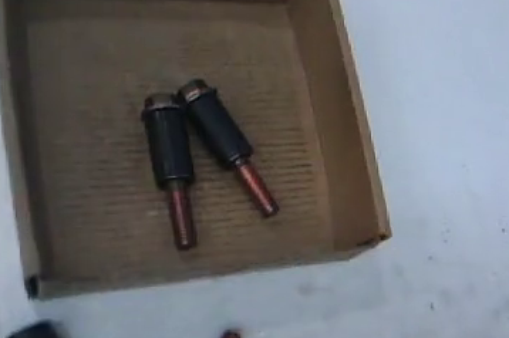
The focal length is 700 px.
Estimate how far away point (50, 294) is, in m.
0.283
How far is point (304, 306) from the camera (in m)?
0.336
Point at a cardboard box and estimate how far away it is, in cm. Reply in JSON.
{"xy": [107, 20], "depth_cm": 34.0}
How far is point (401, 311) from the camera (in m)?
0.355
